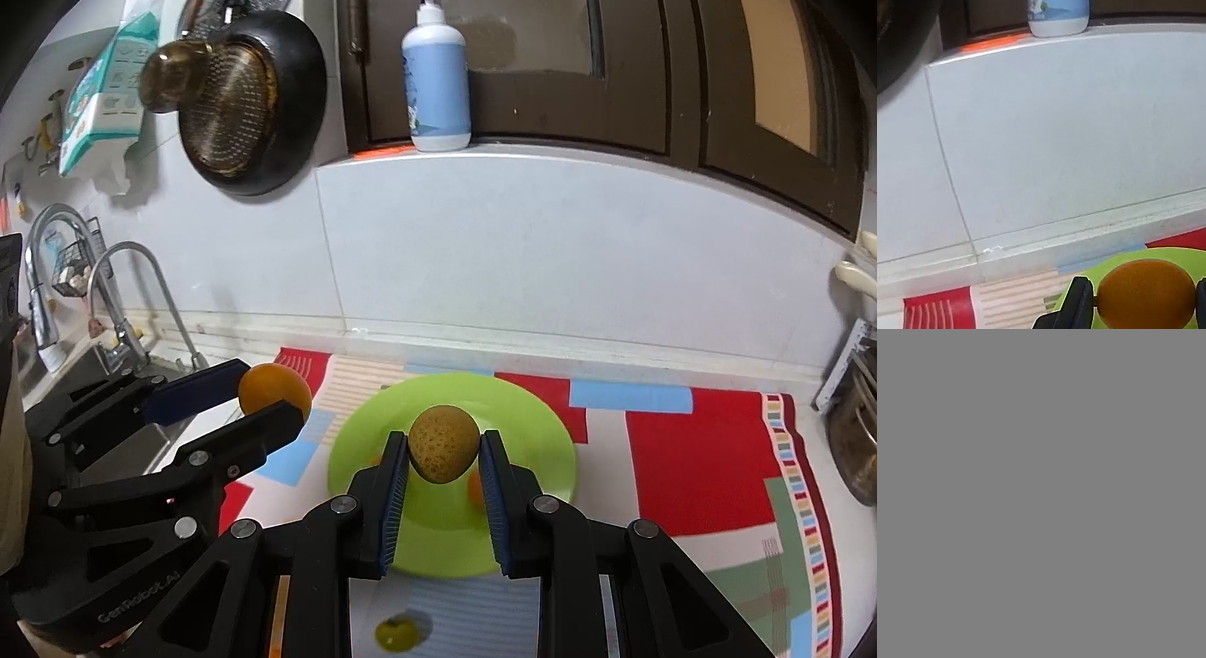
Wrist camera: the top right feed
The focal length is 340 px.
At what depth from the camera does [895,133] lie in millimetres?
301

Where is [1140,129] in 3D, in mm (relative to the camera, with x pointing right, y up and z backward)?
(98, 36, -328)

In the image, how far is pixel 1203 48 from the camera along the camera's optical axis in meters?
0.299

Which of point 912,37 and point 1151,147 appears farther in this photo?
point 1151,147

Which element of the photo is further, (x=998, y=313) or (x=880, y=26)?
(x=998, y=313)

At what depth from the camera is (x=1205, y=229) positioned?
0.362 m

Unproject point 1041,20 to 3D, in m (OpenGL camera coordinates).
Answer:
(-0.007, 0.132, -0.293)

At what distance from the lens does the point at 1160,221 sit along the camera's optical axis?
0.359m

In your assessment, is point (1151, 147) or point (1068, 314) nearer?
point (1068, 314)

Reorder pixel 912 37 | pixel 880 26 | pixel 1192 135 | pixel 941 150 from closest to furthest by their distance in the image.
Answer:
pixel 880 26
pixel 912 37
pixel 941 150
pixel 1192 135

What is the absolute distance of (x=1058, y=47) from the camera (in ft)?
0.950

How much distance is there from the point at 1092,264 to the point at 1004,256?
0.315 ft

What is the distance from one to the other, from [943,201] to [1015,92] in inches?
5.08

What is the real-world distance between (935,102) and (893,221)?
13.4 cm

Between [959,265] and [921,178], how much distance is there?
10.3 centimetres

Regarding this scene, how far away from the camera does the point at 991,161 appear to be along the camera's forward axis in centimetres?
32.4

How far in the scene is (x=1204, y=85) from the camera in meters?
0.315

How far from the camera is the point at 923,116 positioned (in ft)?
0.980

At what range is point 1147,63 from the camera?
30.2cm

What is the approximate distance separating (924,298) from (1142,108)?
1.028ft

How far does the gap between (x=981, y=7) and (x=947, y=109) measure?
119 mm

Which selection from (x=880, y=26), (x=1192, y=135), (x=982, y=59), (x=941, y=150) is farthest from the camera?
(x=1192, y=135)

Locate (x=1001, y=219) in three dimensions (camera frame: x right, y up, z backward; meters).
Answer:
(-0.043, -0.056, -0.351)
